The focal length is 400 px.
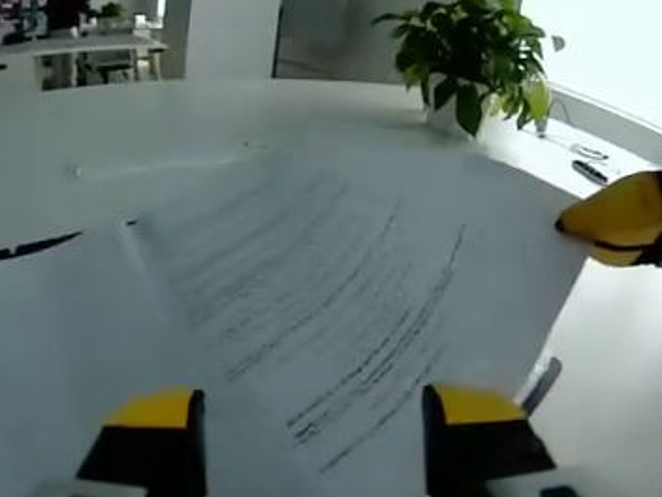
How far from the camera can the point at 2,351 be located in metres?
0.171

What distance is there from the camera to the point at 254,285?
0.861 ft

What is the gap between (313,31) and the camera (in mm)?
3022

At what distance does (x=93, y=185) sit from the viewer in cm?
36.8

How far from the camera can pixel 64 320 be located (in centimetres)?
20.4

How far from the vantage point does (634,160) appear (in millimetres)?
1171

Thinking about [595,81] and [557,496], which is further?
[595,81]

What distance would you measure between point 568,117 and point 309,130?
6.554ft

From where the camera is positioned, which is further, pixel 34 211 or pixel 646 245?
pixel 34 211

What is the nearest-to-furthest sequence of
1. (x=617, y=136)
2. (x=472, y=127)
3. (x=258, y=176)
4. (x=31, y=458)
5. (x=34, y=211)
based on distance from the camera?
(x=31, y=458), (x=34, y=211), (x=258, y=176), (x=472, y=127), (x=617, y=136)

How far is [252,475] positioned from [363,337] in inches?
4.37

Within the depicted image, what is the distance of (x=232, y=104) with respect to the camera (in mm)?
751

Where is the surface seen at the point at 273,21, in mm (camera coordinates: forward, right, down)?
(2642, -429, -1720)

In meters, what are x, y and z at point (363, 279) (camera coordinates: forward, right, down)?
(0.288, 0.024, 0.023)

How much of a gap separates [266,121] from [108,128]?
27.4 centimetres

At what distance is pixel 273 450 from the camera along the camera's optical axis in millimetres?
166

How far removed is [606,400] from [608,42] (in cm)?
236.3

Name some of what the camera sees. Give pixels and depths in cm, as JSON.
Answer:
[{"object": "page", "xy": [328, 283], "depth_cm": 27.9}, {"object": "potted plant", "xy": [469, 49], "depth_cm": 66.7}]
